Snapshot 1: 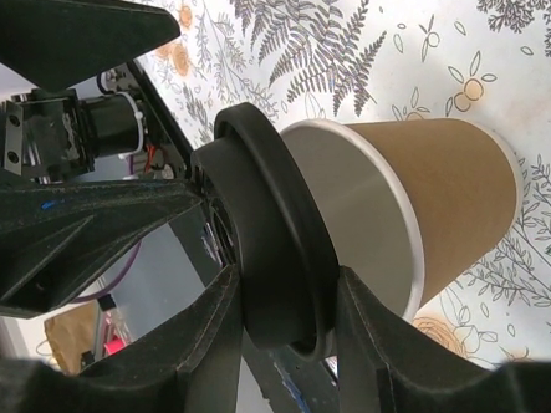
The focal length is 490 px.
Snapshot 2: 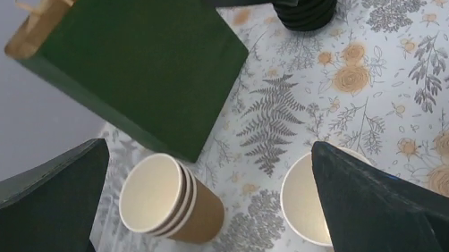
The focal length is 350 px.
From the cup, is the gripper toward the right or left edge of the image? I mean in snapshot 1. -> left
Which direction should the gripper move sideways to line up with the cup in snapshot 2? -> right
